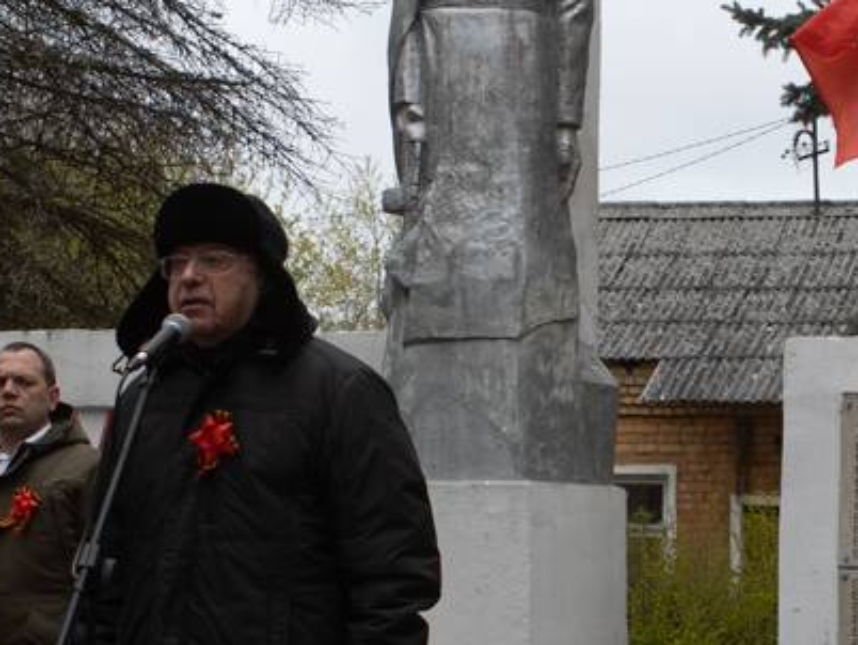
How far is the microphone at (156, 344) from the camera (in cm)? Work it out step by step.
Edge pixels: (122, 378), (185, 317)
Physical size parallel to the image plane ≈ 16.7 cm
Size in pixels = √((185 - 122)² + (378 - 317)²) = 88 px
Focal length ≈ 3050 px
Distance from the camera = focal length · physical size / size in pixels = 3050 · 16.7 / 88 = 578.8 cm
